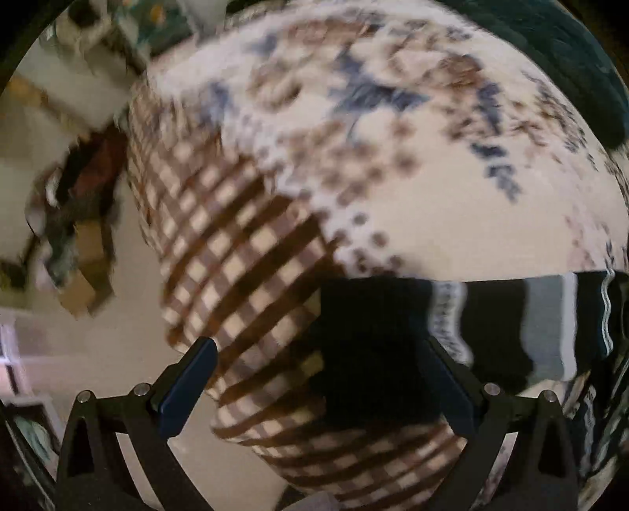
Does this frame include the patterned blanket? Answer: Yes.
